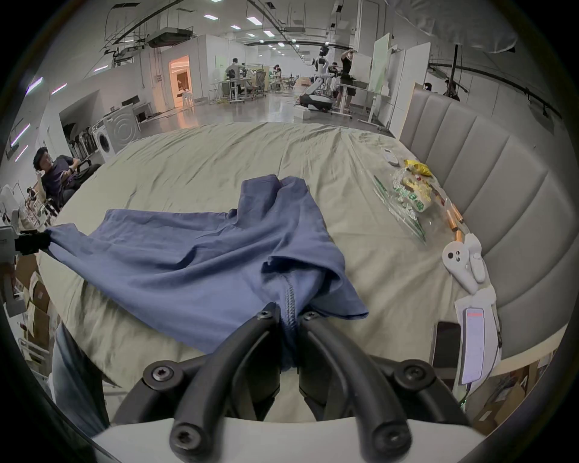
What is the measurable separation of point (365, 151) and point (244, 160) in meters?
0.468

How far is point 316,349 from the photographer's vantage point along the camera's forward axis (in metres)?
0.069

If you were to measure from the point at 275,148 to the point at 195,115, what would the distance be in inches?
186.27

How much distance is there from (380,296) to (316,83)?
4.064 metres

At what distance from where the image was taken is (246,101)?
159.74 inches

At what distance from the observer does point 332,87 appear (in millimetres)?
2862

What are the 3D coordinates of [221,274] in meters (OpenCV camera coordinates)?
(-0.097, 0.060, 0.225)

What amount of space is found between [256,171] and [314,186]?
0.554ft

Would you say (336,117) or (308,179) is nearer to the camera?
(308,179)

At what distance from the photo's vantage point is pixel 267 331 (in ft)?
0.255

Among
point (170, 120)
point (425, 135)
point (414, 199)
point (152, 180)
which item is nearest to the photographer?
point (414, 199)

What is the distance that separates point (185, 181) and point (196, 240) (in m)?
0.269

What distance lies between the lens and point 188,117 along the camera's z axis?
3.347 metres

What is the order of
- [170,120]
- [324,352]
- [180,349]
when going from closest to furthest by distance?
[324,352] < [180,349] < [170,120]

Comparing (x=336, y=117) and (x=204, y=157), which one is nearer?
(x=204, y=157)

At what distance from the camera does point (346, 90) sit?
274.8 centimetres

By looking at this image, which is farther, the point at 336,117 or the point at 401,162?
the point at 336,117

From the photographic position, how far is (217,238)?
0.262 meters

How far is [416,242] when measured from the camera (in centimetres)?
31.4

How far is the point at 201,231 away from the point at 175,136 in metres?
0.852

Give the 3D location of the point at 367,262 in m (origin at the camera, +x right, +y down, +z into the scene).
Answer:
(0.140, 0.056, 0.284)

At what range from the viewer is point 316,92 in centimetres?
296.9

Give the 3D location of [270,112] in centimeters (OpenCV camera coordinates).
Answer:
(-40.0, -247.1, 299.9)
